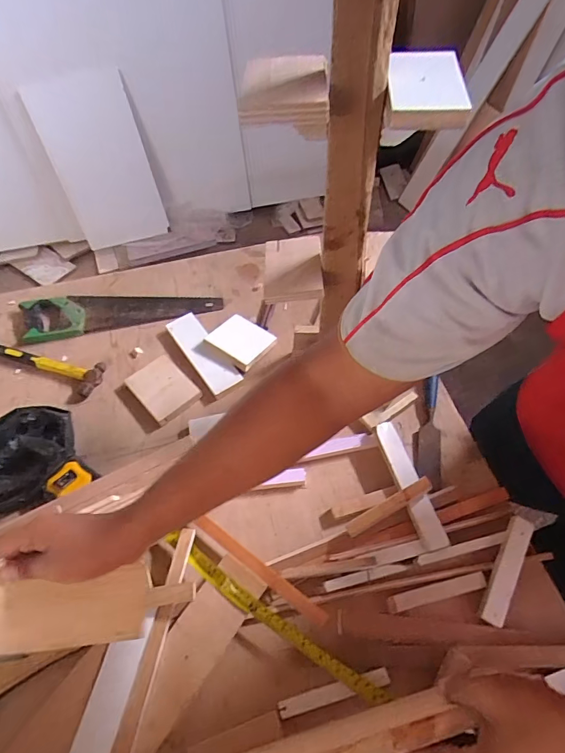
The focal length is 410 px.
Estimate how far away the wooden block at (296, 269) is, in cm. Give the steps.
Opposite edges: (293, 238), (293, 301)
Actual size ≈ 9.0 cm
Size in the image = 301 - 238 = 63 px
Distance = focal length × actual size / size in the image = 410 × 9.0 / 63 = 58.6 cm
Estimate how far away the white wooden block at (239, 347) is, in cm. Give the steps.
Opposite edges: (221, 324), (261, 355)
Actual size ≈ 10.2 cm
Size in the image = √((261 - 221)² + (355 - 324)²) = 51 px
Distance = focal length × actual size / size in the image = 410 × 10.2 / 51 = 82.0 cm
